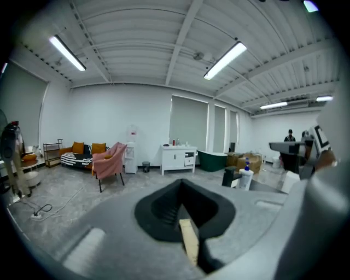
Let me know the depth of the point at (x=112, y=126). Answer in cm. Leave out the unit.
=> 203.1
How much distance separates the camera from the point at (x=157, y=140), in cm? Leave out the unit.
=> 245.1
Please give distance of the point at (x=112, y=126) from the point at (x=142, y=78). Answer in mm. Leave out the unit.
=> 1676
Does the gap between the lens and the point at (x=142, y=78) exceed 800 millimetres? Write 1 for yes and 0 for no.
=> 1
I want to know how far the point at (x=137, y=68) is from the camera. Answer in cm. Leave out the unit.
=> 165.4
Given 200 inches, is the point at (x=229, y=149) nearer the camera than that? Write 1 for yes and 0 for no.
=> 1
